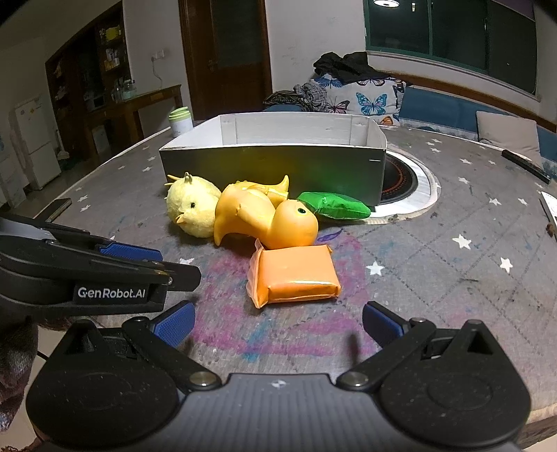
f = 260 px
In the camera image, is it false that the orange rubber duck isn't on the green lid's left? no
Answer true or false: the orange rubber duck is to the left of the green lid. false
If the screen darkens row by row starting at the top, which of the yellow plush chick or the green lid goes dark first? the green lid
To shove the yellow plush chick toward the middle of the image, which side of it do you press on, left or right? left
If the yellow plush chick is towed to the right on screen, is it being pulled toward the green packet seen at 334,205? yes
